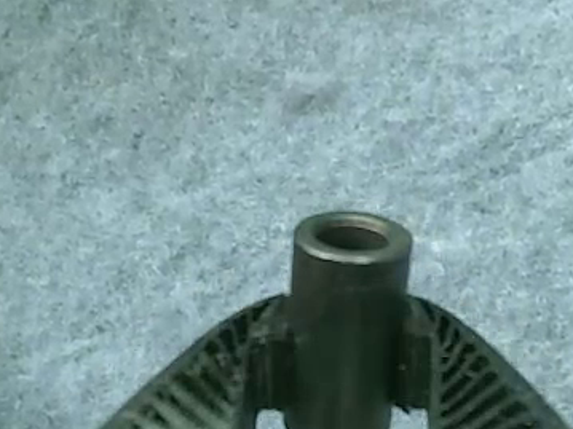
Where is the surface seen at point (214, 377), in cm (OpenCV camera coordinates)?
(-1.0, 2.3, 10.4)

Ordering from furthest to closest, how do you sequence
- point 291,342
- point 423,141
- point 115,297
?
point 115,297 > point 423,141 > point 291,342

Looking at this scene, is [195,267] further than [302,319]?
Yes

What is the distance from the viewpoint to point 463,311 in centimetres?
17.9

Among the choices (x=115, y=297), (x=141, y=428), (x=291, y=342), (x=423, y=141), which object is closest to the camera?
(x=141, y=428)

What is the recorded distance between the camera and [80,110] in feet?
0.733

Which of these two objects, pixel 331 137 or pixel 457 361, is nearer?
pixel 457 361

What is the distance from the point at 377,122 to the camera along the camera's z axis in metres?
0.194

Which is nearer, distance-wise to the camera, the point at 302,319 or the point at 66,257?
the point at 302,319

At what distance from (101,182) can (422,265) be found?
0.096m

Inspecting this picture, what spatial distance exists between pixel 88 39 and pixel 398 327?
0.154 m

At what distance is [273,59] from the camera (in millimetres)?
206

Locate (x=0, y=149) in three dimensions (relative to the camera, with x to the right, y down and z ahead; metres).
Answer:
(-0.085, -0.020, 0.230)

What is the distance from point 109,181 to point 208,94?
3.8 cm

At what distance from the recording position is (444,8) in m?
0.192

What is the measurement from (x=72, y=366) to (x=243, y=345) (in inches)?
4.51

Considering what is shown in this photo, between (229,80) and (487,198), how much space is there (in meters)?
0.081

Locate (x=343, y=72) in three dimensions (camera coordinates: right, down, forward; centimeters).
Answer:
(1.6, -4.0, 19.9)

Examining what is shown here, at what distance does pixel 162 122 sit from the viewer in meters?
0.214

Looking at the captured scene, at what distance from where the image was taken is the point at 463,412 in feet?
0.314

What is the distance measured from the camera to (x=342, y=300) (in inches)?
4.31

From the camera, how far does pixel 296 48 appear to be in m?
0.204
